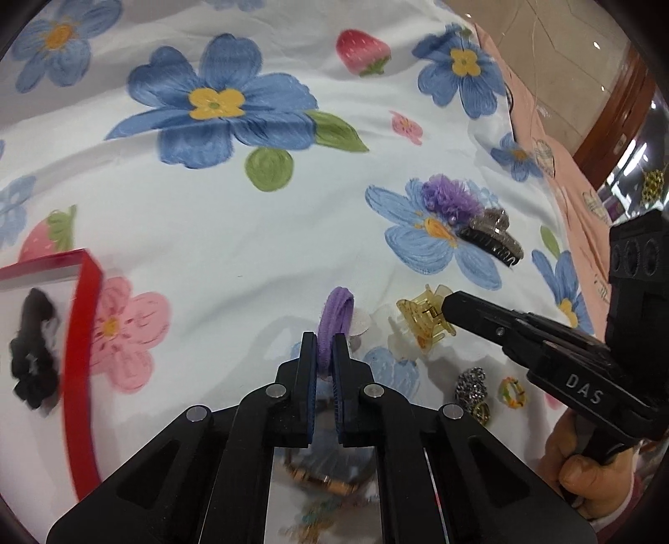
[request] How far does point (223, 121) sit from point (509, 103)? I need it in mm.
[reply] 589 millimeters
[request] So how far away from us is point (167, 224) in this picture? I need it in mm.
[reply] 173 millimeters
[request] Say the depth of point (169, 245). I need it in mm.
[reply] 166 millimeters
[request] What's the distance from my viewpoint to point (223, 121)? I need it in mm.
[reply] 234 millimeters
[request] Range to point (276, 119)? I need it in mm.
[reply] 259 millimeters
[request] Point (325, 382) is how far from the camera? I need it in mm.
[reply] 139 millimeters
